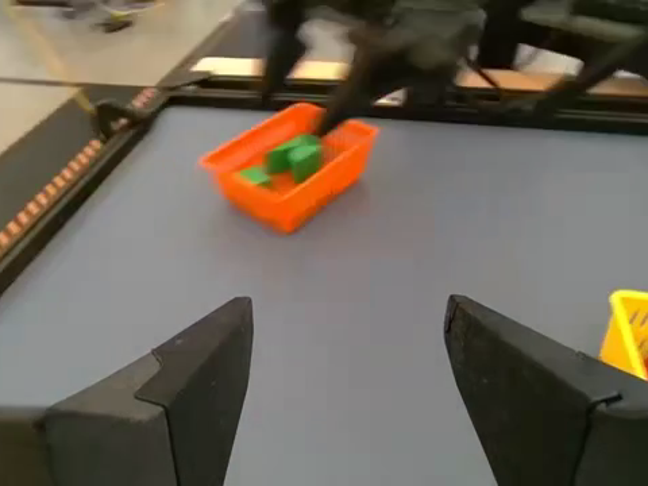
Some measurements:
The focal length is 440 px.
How deep is the orange-red tray seen at (286, 170) relative to the fingertips, in the gripper's pointing direction? 394mm
side-to-side offset of the orange-red tray seen at (286, 170) from fingertips 36mm left
